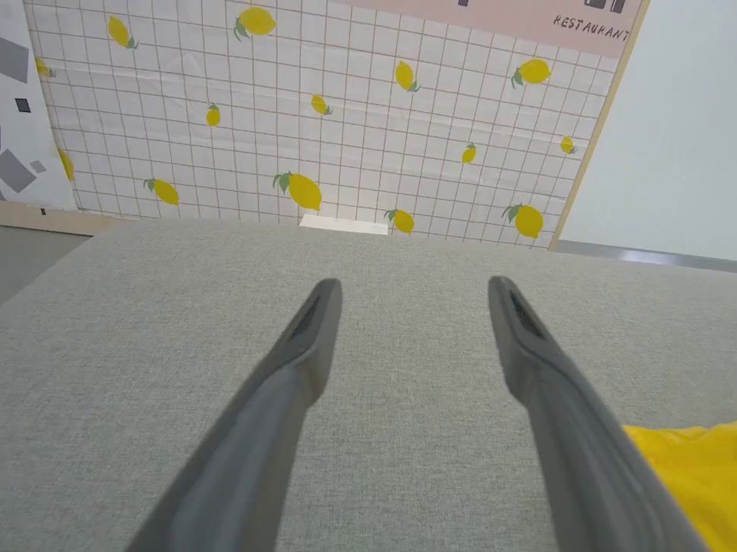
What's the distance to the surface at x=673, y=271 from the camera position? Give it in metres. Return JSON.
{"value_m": 0.468}
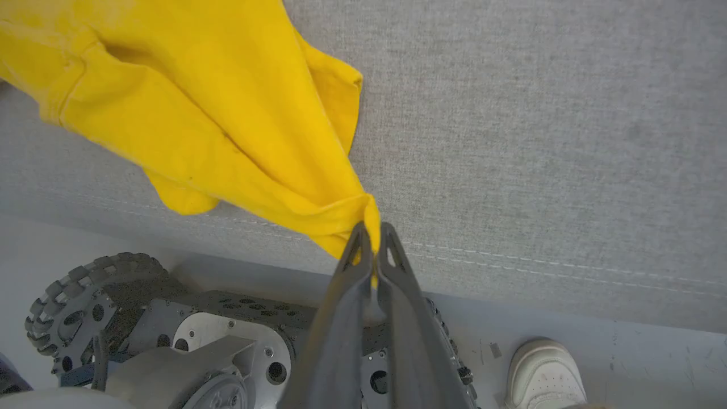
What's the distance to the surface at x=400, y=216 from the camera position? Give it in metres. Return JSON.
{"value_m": 0.143}
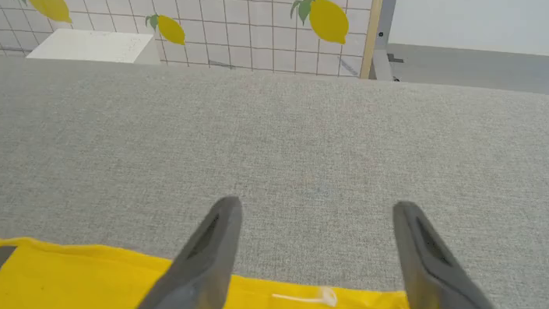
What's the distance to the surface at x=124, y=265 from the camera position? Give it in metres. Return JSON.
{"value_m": 0.188}
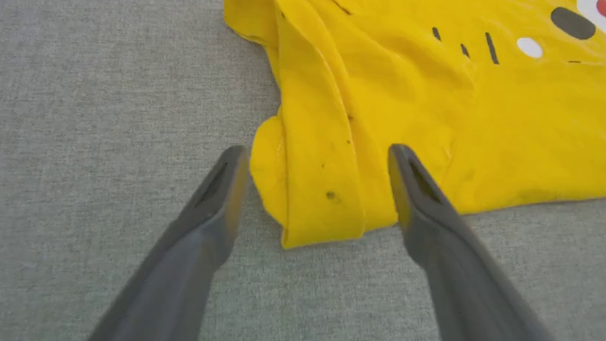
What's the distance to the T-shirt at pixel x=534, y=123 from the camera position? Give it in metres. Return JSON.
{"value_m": 0.185}
